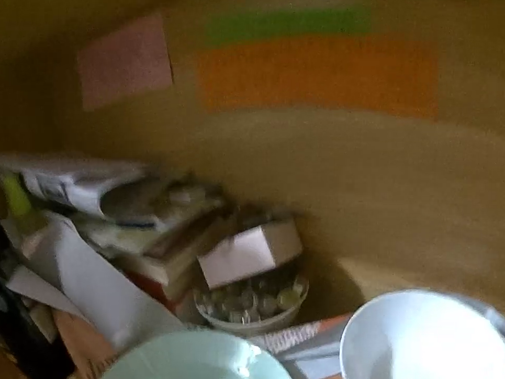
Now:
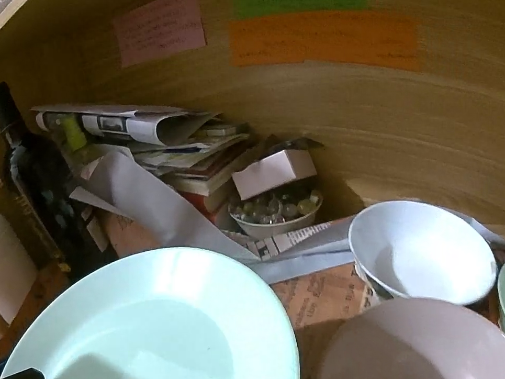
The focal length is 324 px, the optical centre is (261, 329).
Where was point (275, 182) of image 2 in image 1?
[248, 269]
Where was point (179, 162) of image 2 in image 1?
[129, 243]
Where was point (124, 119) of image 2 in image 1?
[64, 185]
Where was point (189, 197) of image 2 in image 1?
[145, 284]
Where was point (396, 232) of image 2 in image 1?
[400, 331]
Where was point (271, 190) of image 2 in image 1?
[244, 279]
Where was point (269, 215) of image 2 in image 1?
[241, 311]
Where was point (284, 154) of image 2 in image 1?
[261, 231]
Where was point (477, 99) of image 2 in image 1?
out of view
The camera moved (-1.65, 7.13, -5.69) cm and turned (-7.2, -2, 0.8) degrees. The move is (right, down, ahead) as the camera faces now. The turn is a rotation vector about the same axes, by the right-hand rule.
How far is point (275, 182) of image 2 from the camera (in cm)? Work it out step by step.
In image 1: (248, 269)
Lens distortion: too large to triangulate
Depth by eye ~ 31.5 cm
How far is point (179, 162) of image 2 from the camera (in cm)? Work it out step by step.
In image 1: (129, 243)
Lens distortion: too large to triangulate
Depth by eye ~ 29.1 cm
